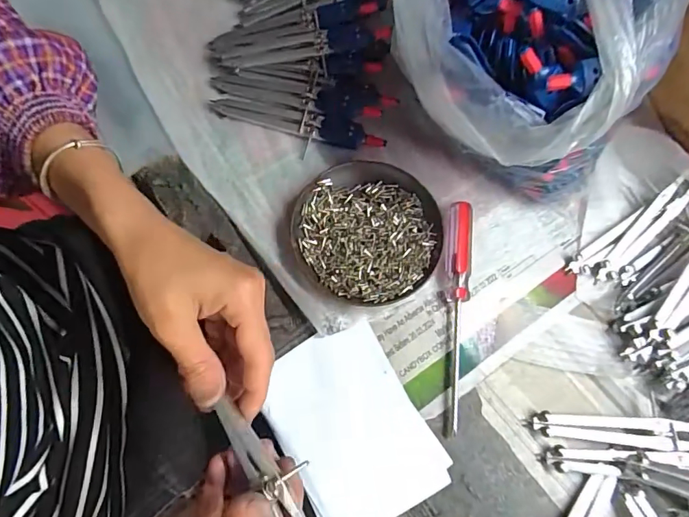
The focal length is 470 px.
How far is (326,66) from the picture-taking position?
0.41 metres

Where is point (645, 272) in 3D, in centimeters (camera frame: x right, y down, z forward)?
(24.2, 1.1, 37.6)

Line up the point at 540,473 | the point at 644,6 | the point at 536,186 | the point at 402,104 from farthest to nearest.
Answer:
the point at 402,104 → the point at 536,186 → the point at 540,473 → the point at 644,6

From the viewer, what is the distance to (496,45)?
12.47 inches

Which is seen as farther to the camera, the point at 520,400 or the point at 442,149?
the point at 442,149

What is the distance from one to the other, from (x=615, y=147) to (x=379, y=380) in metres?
0.29

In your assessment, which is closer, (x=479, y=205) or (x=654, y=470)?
(x=654, y=470)

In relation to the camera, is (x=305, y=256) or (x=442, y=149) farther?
(x=442, y=149)

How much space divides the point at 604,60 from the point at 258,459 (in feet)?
1.04

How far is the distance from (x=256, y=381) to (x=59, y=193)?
0.556ft

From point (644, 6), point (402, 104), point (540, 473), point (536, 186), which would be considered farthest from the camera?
point (402, 104)

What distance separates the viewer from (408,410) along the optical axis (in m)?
0.34

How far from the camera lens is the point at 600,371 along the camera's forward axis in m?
0.35

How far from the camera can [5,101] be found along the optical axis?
28.0 centimetres

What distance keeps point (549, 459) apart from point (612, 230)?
19.2 centimetres

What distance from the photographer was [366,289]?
1.164 feet

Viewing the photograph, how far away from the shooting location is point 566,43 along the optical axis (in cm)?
29.4

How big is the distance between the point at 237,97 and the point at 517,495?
15.15 inches

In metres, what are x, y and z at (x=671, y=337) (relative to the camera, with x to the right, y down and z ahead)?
(0.244, 0.059, 0.350)

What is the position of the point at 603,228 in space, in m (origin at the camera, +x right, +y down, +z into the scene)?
(0.217, -0.025, 0.392)

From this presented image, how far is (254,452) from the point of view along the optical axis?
0.28 metres

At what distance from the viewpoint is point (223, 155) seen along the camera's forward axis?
397mm

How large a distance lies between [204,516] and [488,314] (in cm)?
24.3
